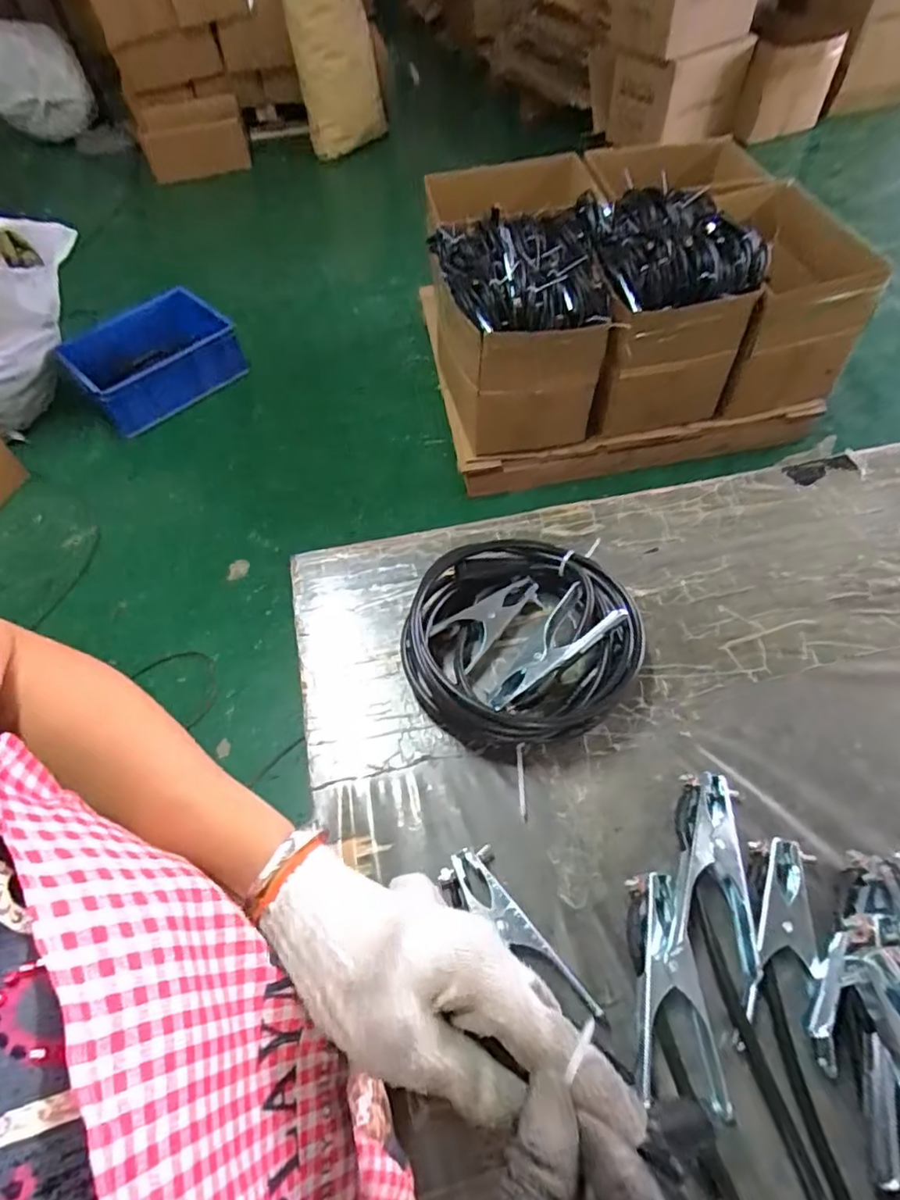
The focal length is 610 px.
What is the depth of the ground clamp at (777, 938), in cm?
41.9
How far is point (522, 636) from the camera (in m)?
0.51
